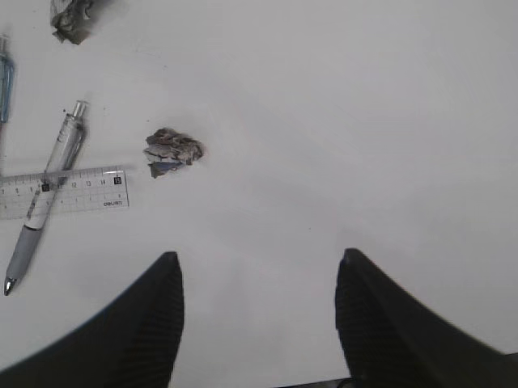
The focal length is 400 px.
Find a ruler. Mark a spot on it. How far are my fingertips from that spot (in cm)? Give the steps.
Where the fingertips would meet: at (256, 262), depth ~ 12.1 cm
Ruler: at (91, 189), depth ~ 27.6 cm
Ahead = object depth - fingertip depth = 27.6 - 12.1 = 15.5 cm
Right of the fingertips ~ -11.6 cm
Down from the fingertips ~ -1.8 cm
Distance = sqrt(ahead**2 + right**2 + down**2) = sqrt(15.5**2 + (-11.6)**2 + (-1.8)**2) = 19.4 cm
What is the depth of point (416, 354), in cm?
6.8
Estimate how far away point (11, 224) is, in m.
0.29
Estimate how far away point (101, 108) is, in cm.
28.0
